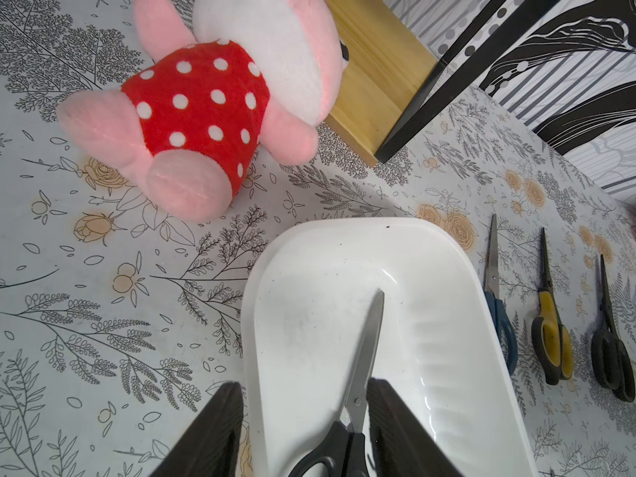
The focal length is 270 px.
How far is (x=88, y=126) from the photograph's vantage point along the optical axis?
0.384 ft

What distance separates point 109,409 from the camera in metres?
0.137

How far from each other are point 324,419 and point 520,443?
0.383ft

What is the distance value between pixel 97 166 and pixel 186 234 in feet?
0.225

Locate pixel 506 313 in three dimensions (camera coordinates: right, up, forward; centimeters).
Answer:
(19.3, -7.2, 29.0)

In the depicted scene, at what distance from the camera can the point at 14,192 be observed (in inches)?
5.63

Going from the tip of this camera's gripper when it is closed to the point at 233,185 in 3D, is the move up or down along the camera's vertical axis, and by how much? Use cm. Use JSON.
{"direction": "up", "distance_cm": 8.0}

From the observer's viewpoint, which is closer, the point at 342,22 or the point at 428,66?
the point at 342,22

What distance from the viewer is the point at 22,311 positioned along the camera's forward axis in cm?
13.2

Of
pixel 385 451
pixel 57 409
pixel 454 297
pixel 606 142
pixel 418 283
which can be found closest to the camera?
pixel 385 451

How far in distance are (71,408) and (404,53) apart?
1.364ft

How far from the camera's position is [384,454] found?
79 millimetres

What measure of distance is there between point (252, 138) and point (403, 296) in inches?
6.63

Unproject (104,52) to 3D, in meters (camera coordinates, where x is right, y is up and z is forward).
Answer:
(-0.156, 0.127, 0.186)

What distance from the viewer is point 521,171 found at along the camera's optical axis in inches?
15.26

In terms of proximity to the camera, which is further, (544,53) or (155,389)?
(544,53)

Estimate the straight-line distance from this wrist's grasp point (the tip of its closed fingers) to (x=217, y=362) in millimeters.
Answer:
93

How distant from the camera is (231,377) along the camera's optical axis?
0.166m

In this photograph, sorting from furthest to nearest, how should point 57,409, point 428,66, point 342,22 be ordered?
point 428,66 → point 342,22 → point 57,409

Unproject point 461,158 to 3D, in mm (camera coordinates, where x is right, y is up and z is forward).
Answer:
(170, 89, 335)

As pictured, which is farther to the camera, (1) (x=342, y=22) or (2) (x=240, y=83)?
(1) (x=342, y=22)

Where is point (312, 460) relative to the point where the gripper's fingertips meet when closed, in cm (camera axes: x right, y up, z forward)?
(0.2, -8.0, 7.4)

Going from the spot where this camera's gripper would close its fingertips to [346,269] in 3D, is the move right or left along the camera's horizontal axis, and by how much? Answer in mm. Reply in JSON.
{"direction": "right", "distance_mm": 29}

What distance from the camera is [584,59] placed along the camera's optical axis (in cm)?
36.5

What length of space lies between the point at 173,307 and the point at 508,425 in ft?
0.717

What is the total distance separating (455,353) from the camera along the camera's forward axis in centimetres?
20.1

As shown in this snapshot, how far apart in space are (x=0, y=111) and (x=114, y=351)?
15.2cm
